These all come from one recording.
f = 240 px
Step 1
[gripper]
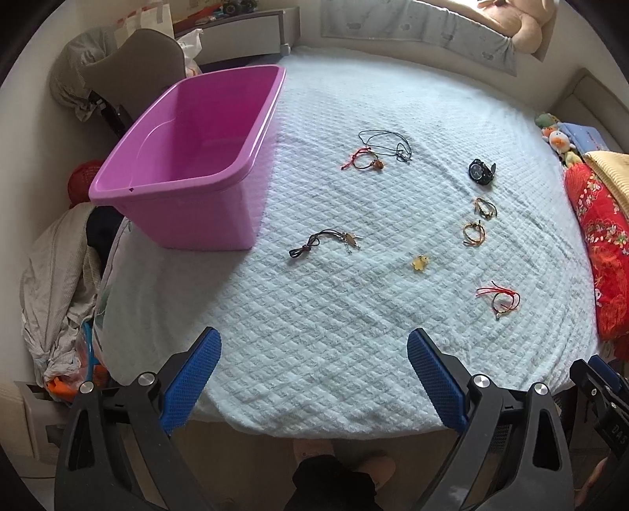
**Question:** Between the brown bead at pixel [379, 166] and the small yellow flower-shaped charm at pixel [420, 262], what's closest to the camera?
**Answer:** small yellow flower-shaped charm

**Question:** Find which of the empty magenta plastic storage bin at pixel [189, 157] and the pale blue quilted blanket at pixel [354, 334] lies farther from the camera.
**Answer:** empty magenta plastic storage bin

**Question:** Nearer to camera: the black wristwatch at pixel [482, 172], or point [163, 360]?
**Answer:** point [163, 360]

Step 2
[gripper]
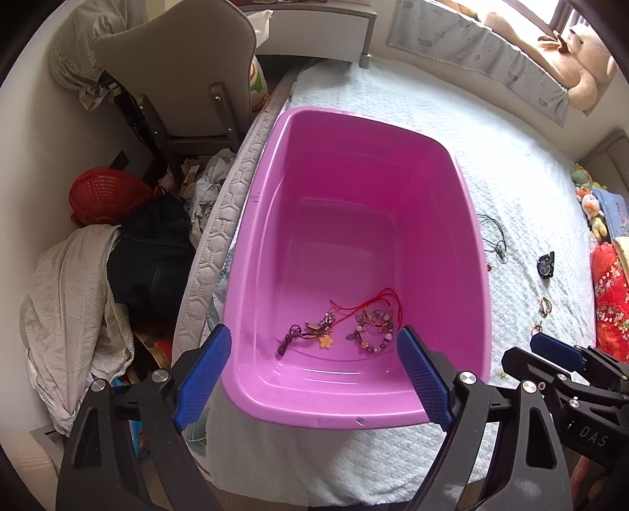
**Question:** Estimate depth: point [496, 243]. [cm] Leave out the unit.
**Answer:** 45.3

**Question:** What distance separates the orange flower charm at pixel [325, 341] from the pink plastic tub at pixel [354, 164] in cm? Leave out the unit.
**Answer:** 27.6

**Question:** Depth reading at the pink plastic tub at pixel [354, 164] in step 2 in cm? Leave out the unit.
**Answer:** 35.4

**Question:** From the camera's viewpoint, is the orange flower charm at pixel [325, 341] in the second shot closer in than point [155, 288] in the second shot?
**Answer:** Yep

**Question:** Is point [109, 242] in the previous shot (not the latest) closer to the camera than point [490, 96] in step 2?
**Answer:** Yep

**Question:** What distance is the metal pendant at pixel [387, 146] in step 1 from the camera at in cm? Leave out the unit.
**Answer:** 49.7

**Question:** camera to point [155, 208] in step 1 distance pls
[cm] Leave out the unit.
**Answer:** 24.5

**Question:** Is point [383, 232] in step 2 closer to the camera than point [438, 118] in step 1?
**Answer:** Yep

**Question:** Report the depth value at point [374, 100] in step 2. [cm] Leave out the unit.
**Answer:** 59.7

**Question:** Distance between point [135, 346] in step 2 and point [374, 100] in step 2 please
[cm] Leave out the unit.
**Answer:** 99.9

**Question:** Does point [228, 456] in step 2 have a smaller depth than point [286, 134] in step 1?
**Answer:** Yep

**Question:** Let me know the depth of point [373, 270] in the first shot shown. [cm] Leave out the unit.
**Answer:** 35.9

